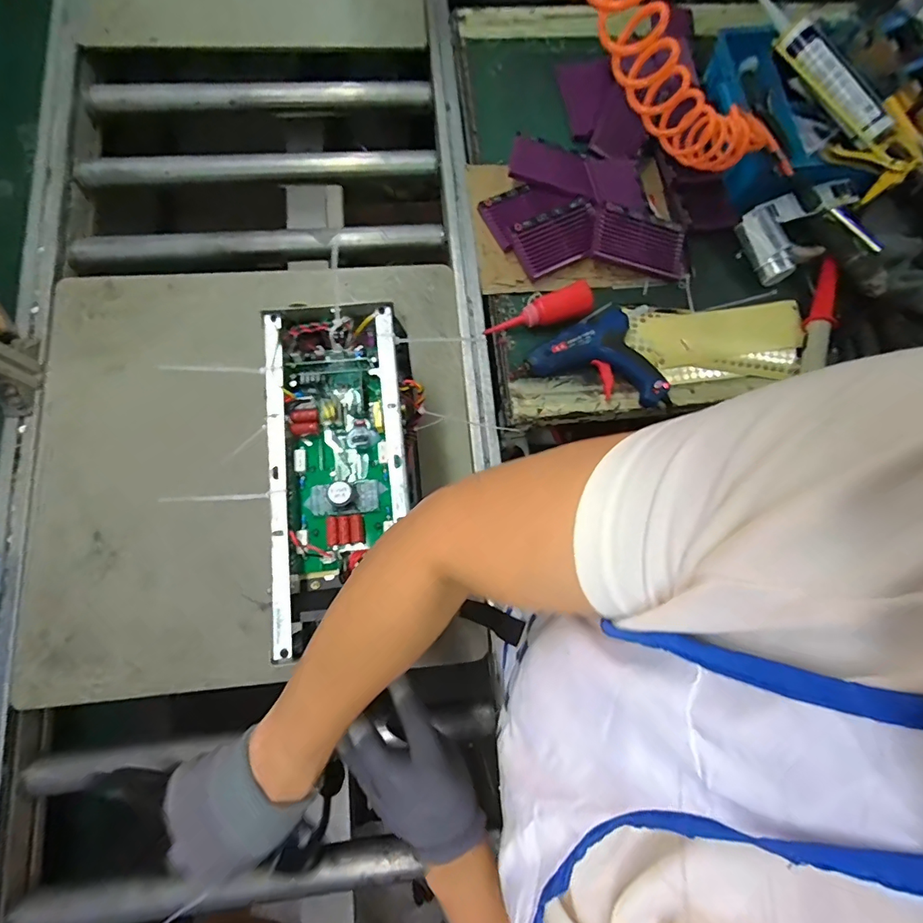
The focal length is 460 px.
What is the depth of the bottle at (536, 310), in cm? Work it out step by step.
Endpoints: (485, 335), (592, 292)
Physical span ≈ 17.2 cm
Span in the image = √((592 - 485)² + (335 - 292)²) = 115 px
Depth = focal length × physical span / span in the image = 460 × 17.2 / 115 = 68.8 cm
